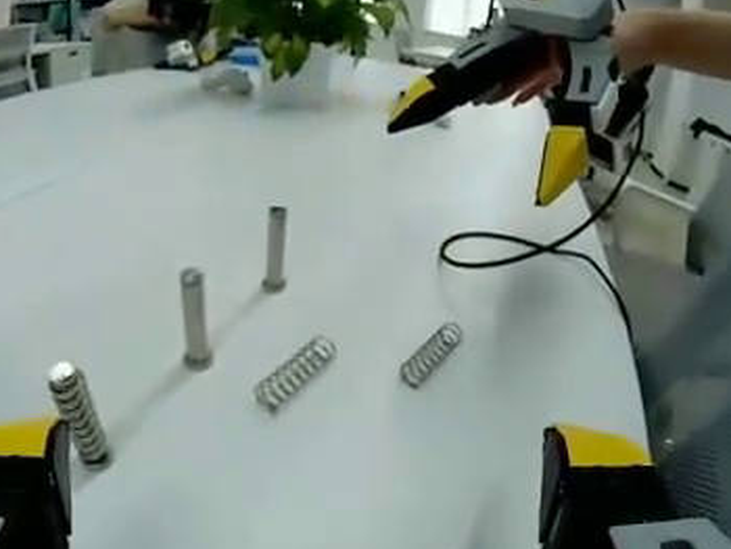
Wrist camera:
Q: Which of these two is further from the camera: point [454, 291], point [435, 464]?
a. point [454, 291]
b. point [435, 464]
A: a
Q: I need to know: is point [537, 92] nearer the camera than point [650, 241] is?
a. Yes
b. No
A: a
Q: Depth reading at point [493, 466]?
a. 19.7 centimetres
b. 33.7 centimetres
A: a
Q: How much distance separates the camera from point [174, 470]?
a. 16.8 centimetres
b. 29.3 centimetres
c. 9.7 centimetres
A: a
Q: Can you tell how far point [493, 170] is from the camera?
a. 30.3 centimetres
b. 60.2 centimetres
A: b
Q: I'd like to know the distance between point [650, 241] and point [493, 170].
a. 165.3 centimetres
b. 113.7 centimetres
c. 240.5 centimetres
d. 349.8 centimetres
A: c
